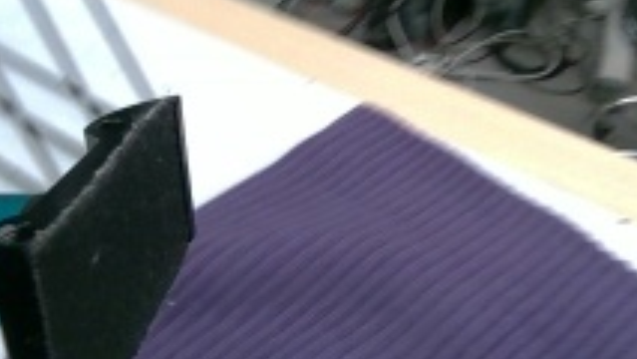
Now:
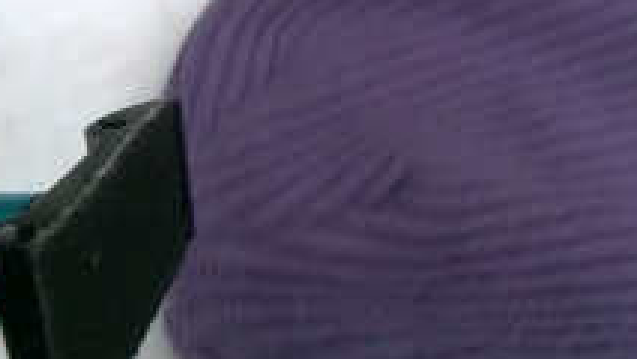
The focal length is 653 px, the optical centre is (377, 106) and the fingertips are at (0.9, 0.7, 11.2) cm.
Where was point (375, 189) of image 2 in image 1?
out of view
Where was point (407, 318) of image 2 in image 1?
out of view
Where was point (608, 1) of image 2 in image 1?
[316, 253]
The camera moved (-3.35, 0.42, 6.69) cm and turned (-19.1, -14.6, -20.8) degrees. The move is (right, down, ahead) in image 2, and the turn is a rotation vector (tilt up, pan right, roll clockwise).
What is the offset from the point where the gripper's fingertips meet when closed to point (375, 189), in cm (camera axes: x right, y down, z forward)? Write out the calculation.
Match in image 1: out of view, so can't triangulate
Depth ≈ 16.6 cm
Right of the camera = (x − centre x) × depth / focal length = (375 − 377) × 16.6 / 653 = -0.1 cm
Down from the camera = (y − centre y) × depth / focal length = (189 − 106) × 16.6 / 653 = 2.1 cm
Offset = (right, down, depth) − fingertips = (-0.1, 2.1, 16.6) − (0.9, 0.7, 11.2) = (-1.0, 1.4, 5.4) cm
Between the fingers? no
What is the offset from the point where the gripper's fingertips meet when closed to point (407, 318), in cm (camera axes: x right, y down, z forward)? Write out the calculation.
Match in image 1: out of view, so can't triangulate
Depth ≈ 15.6 cm
Right of the camera = (x − centre x) × depth / focal length = (407 − 377) × 15.6 / 653 = 0.7 cm
Down from the camera = (y − centre y) × depth / focal length = (318 − 106) × 15.6 / 653 = 5.1 cm
Offset = (right, down, depth) − fingertips = (0.7, 5.1, 15.6) − (0.9, 0.7, 11.2) = (-0.2, 4.4, 4.4) cm
Between the fingers? no
